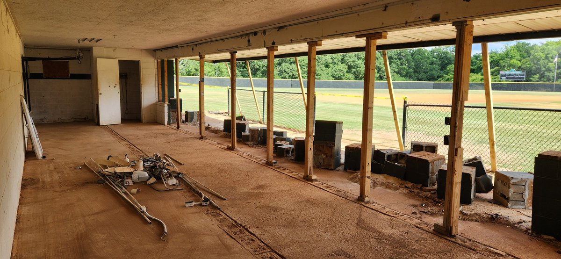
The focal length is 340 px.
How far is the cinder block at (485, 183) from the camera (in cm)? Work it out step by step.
Edge pixels: (485, 174), (485, 193)
Actual span ~ 30.8 cm
Span in the image = 193 - 174 = 19 px
Distance = focal length * actual span / span in the image = 340 * 30.8 / 19 = 551.2 cm
